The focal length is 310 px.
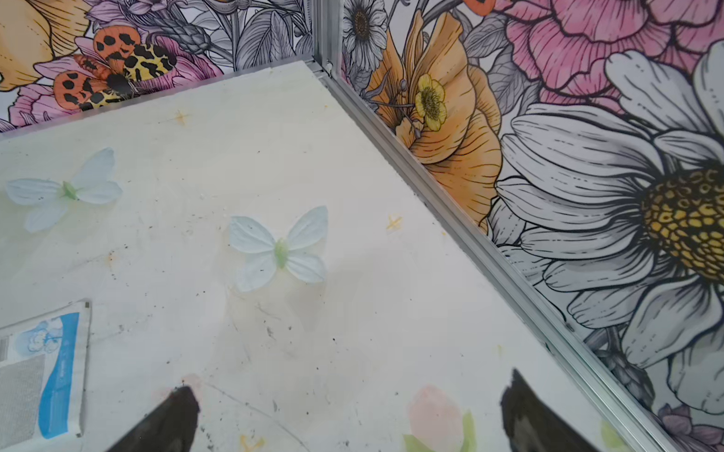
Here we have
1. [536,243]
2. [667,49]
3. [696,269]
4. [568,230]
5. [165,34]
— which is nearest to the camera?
[667,49]

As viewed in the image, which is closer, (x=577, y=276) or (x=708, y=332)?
(x=708, y=332)

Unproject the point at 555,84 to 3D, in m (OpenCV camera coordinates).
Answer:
(0.161, -0.110, 0.266)

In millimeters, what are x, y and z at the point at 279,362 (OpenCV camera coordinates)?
(-68, 104, 252)

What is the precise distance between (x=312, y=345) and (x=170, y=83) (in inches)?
16.64

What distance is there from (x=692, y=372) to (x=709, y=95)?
20.7 centimetres

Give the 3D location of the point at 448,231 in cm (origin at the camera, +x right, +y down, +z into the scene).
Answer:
(9.4, 0.6, 34.5)

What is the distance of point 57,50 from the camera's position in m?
0.353

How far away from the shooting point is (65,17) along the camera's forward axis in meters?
0.338

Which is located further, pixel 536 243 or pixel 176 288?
pixel 536 243

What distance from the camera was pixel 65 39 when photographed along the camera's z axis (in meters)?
0.350

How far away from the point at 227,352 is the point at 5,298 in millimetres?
200

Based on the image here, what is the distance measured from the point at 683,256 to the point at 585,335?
0.128 metres

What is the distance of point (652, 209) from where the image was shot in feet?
0.801

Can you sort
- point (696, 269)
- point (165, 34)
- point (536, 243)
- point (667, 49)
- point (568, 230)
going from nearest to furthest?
1. point (667, 49)
2. point (696, 269)
3. point (568, 230)
4. point (536, 243)
5. point (165, 34)

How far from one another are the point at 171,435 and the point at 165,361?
0.673 ft

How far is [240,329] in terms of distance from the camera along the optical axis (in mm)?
262

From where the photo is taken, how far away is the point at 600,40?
0.756 feet

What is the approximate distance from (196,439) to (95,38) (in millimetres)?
438

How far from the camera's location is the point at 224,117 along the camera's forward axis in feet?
1.316

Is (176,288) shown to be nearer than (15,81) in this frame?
Yes

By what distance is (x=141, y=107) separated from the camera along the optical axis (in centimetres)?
39.6

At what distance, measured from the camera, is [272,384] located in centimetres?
24.3
